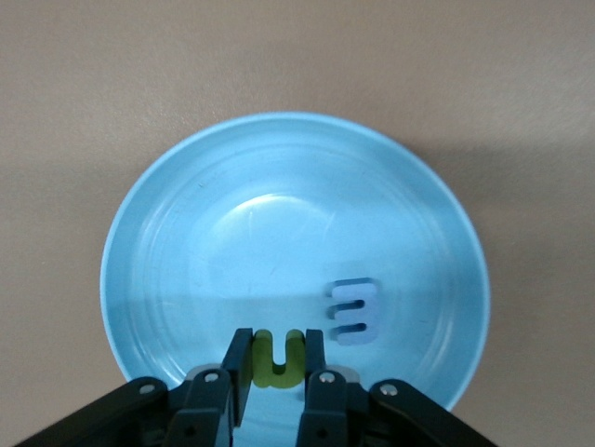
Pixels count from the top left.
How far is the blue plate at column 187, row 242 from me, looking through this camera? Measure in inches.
7.9 inches.
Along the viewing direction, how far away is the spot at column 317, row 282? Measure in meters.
0.201 meters.
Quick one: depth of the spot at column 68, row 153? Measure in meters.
0.202 meters.
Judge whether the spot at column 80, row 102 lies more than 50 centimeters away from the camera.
No.
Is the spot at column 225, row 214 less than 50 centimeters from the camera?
Yes.
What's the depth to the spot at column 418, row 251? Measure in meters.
0.191 meters.
